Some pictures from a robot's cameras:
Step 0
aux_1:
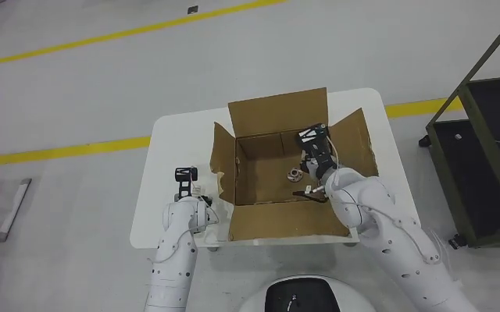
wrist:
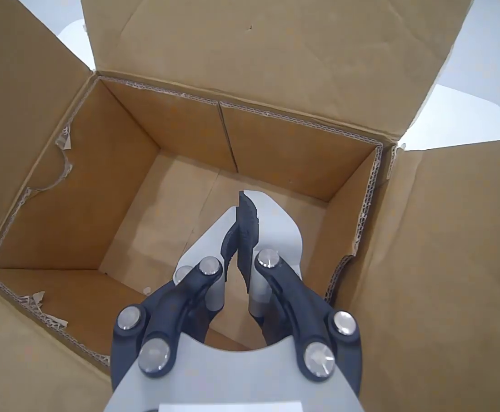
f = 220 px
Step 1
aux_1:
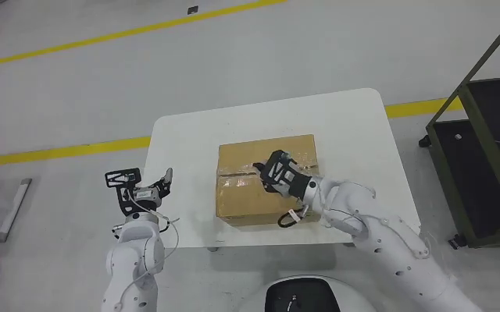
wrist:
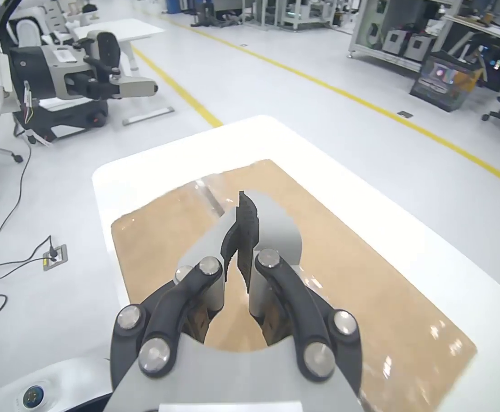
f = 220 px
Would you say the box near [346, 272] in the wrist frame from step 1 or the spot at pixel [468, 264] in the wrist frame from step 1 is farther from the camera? spot at pixel [468, 264] in the wrist frame from step 1
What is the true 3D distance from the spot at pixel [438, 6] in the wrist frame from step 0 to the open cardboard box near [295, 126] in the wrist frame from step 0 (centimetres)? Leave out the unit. 11.5
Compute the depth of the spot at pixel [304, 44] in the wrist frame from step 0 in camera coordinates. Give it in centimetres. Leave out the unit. 15.1
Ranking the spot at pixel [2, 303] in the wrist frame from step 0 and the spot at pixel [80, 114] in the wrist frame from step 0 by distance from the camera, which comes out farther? spot at pixel [80, 114] in the wrist frame from step 0
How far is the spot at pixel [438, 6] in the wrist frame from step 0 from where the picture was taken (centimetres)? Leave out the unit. 11.7
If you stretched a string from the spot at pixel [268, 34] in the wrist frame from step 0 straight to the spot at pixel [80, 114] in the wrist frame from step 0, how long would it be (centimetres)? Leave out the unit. 21.0
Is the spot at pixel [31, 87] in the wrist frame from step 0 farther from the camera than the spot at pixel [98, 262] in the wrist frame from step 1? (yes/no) no
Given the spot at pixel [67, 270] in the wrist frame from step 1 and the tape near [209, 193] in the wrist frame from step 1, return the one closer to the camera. tape near [209, 193] in the wrist frame from step 1
